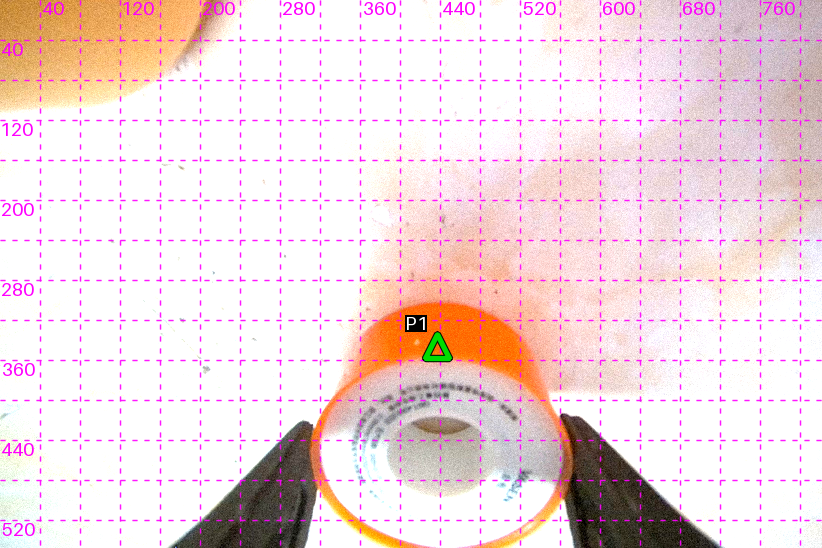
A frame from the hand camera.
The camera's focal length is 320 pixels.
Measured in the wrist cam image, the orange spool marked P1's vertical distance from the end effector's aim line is three centimetres up.
